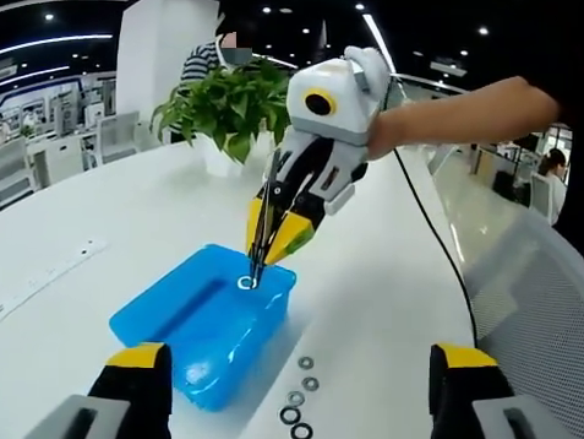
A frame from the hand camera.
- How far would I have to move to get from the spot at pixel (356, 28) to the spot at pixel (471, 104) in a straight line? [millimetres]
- approx. 4949 mm
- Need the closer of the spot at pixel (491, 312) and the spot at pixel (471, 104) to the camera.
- the spot at pixel (471, 104)
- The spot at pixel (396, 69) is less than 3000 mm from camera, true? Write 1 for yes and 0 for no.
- 0
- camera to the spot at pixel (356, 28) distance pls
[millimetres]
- approx. 3724 mm
